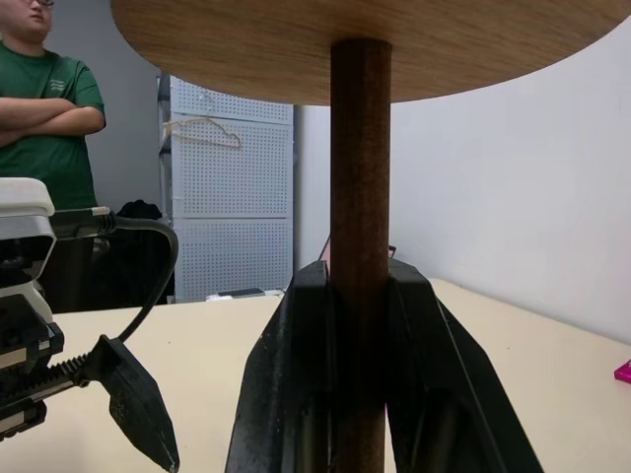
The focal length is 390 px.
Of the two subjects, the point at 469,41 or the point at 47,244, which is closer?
the point at 469,41

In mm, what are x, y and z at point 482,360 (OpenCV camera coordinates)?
(28, 20, 62)

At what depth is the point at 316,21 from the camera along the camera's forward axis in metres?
0.075

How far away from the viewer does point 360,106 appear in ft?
0.262

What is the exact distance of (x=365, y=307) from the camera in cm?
7.7

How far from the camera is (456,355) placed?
62 mm

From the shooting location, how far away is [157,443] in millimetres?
166

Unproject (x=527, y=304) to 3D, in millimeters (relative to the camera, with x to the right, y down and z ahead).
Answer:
(379, 117, 671)

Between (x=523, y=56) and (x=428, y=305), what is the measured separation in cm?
6.6

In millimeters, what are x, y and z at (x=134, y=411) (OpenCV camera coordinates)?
(-81, 81, 177)

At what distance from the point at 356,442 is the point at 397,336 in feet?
0.086

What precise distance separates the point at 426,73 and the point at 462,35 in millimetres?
19

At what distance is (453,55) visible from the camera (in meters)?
0.088

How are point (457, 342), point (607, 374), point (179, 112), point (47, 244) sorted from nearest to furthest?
point (457, 342) → point (47, 244) → point (607, 374) → point (179, 112)

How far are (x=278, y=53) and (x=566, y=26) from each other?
0.060 m

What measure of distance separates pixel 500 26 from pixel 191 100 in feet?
3.855

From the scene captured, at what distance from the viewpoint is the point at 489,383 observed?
6.0 centimetres

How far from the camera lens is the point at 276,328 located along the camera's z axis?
68 millimetres

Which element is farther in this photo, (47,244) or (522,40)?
(47,244)

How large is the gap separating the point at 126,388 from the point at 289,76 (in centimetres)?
16.4

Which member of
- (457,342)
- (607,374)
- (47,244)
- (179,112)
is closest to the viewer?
(457,342)

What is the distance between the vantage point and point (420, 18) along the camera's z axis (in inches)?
2.87

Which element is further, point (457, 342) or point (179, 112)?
point (179, 112)
